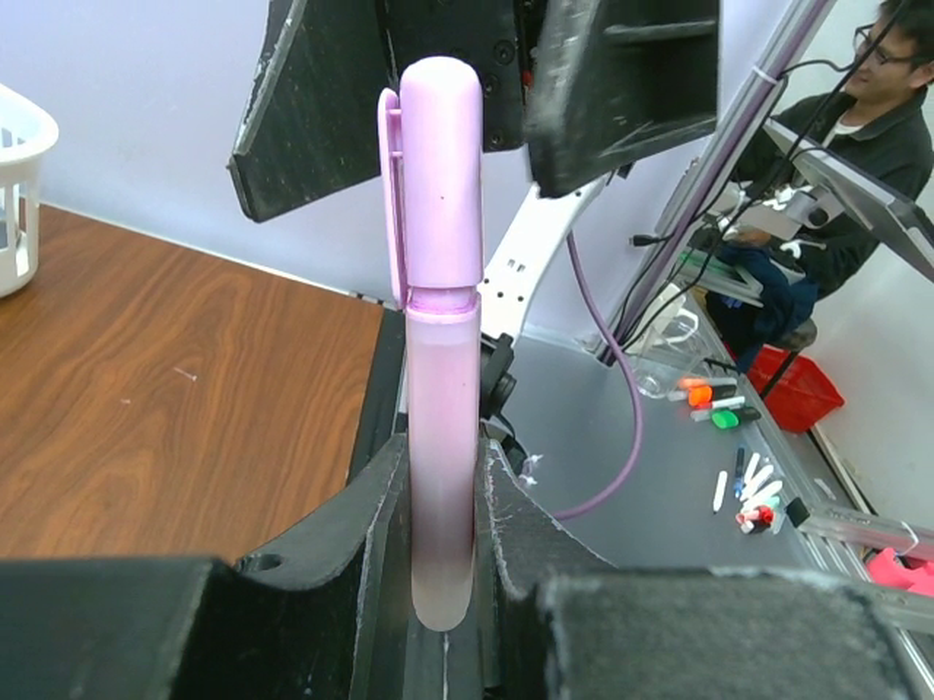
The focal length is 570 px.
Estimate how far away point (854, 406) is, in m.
2.473
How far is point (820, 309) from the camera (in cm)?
277.4
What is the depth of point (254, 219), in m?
0.123
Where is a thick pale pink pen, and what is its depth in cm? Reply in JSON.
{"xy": [429, 123], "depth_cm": 9.4}
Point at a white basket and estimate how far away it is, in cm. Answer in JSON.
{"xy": [26, 130], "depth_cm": 52.5}
